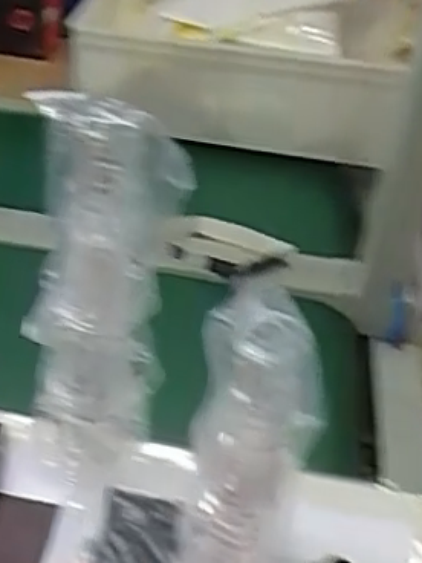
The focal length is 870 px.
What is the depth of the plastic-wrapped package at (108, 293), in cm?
74.0
